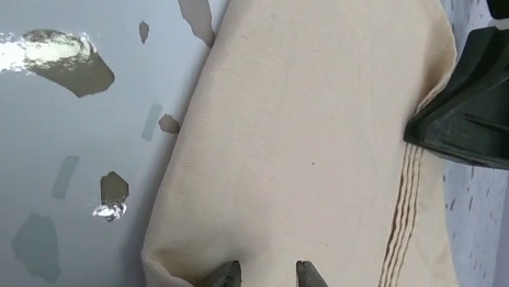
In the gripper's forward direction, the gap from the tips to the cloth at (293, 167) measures 4cm.
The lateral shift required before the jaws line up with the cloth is 1cm right.
